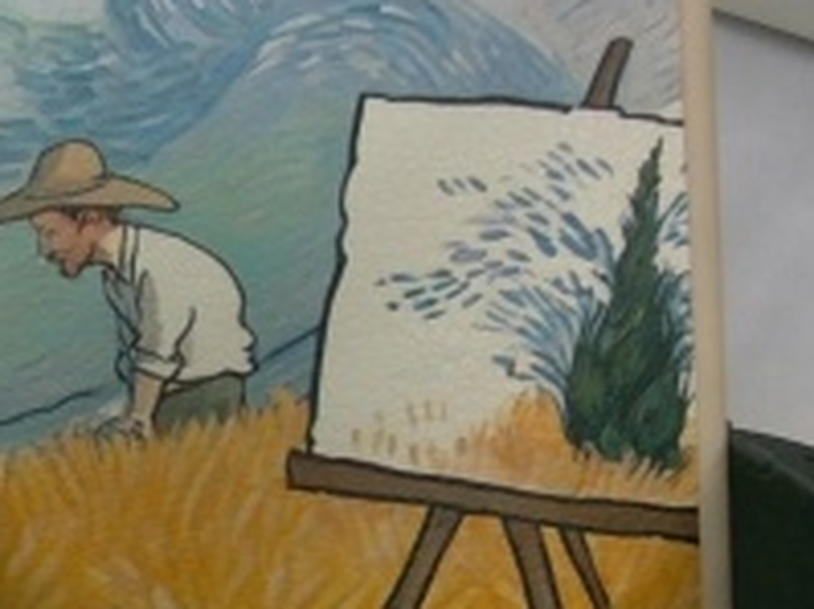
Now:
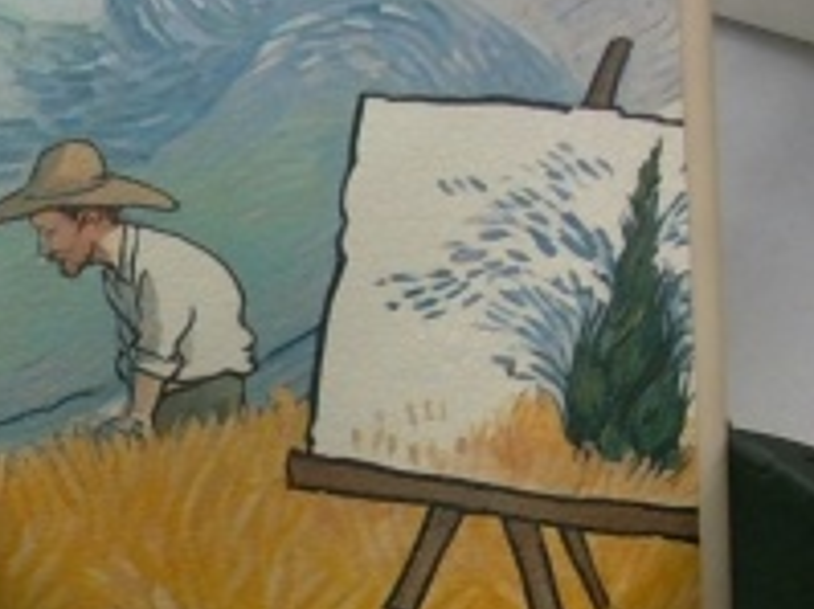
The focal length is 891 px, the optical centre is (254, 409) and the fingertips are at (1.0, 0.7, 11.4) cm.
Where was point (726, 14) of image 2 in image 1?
[787, 29]
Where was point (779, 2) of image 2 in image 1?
out of view
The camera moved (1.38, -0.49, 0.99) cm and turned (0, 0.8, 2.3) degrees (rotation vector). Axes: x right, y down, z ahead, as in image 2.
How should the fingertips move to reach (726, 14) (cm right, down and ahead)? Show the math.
Same point in image 1: (787, 29)
Lens distortion: small
Without the rotation = (787, 29) rotated by (0, -0.8, -2.3) degrees = (755, 11)
Shift in x = 755 - 726 = 29 px
Pixels from centre = 755 - 254 = 501 px
Depth = (focal length * move right - pixels from centre * move ahead) / shift = (891 * 1.38 - 501 * 0.99) / 29 = (1229.58 - 495.99) / 29 = 733.59 / 29 = 25.3 cm
Right of the camera ≈ 13.5 cm
Down from the camera ≈ -11.4 cm
Offset = (right, down, depth) - fingertips = (13.5, -11.4, 25.3) - (1.0, 0.7, 11.4) = (12.5, -12.1, 13.9) cm
Would closing now pinch that exact spot? no
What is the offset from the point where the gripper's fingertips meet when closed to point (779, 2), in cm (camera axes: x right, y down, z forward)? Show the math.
Same point in image 1: out of view, so can't triangulate
Depth by eye ≈ 24.5 cm
Right of the camera ≈ 14.6 cm
Down from the camera ≈ -11.4 cm
Offset = (right, down, depth) - fingertips = (14.6, -11.4, 24.5) - (1.0, 0.7, 11.4) = (13.6, -12.1, 13.1) cm
Would closing now pinch that exact spot? no
